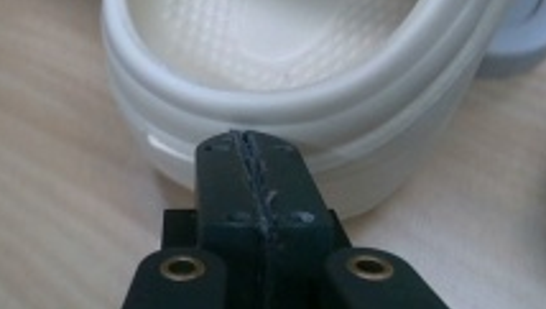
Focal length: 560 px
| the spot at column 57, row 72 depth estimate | 182 mm |
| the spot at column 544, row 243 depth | 151 mm |
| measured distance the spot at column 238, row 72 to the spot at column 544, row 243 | 89 mm |
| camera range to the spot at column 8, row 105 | 178 mm |
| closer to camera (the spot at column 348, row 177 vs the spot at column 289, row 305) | the spot at column 289, row 305 |
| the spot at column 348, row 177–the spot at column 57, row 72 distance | 114 mm |
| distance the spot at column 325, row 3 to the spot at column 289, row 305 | 97 mm |
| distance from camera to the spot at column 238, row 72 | 146 mm |
